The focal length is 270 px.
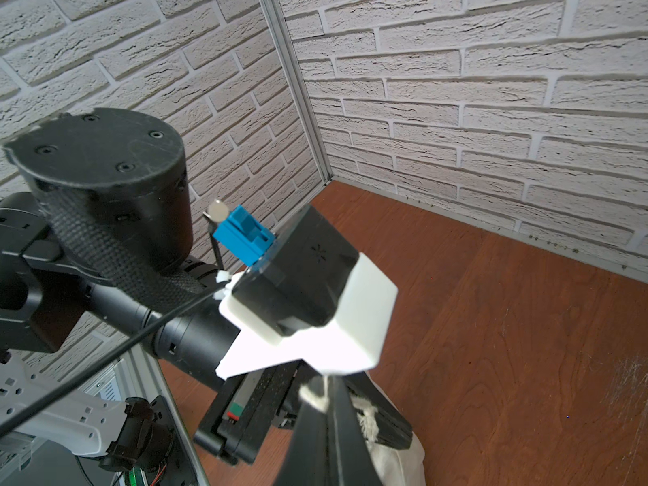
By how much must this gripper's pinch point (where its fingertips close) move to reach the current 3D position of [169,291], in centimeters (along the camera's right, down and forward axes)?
(-7.8, -2.7, 4.0)

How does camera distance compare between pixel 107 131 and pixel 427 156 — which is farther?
pixel 427 156

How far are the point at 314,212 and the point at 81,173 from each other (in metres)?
0.08

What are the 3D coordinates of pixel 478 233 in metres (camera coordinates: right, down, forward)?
(0.359, -0.021, 0.625)

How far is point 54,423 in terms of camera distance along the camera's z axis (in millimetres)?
365

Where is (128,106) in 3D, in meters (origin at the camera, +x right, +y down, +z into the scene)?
(-0.402, -0.262, 0.564)

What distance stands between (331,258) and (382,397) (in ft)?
0.35

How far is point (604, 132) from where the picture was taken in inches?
15.95

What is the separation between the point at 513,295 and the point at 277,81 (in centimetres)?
75.8

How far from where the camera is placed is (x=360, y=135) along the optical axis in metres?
0.77

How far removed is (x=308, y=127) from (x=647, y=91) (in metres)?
0.73

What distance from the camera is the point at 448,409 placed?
433 mm

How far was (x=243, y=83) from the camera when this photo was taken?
2.319 ft

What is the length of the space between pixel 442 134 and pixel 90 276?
2.084 ft

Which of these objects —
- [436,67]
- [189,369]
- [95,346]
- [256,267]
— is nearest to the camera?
[256,267]

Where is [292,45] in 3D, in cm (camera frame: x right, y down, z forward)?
(-8.4, -50.0, 73.4)

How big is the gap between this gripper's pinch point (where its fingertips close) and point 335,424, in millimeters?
23

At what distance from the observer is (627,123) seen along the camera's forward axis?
1.252 feet

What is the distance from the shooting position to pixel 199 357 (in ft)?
0.48

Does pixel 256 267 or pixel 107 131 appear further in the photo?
pixel 107 131

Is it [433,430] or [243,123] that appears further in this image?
[243,123]

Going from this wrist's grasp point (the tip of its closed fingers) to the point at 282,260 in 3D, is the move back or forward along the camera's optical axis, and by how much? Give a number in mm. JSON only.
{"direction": "back", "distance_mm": 20}

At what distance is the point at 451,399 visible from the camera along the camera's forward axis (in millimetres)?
440

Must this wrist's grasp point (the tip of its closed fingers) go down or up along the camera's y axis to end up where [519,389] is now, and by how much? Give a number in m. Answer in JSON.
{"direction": "down", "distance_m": 0.162}

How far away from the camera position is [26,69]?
457 millimetres

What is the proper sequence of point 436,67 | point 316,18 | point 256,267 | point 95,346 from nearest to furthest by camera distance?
point 256,267
point 436,67
point 316,18
point 95,346

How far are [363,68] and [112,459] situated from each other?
834 millimetres
